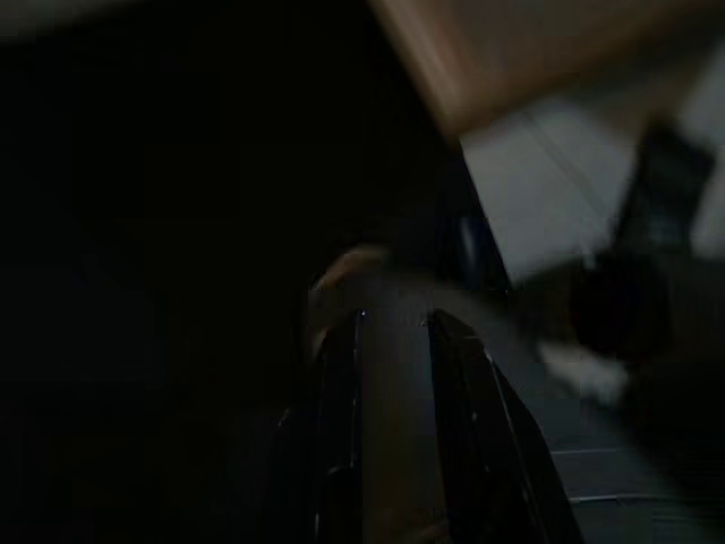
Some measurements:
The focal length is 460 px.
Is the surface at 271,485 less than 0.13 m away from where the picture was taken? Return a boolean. true
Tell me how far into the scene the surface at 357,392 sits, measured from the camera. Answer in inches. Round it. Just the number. 3
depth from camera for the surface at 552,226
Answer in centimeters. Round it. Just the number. 72
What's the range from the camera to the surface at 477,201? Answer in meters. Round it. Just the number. 0.68
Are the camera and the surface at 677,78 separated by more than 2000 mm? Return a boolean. false
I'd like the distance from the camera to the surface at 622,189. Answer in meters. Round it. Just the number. 0.75
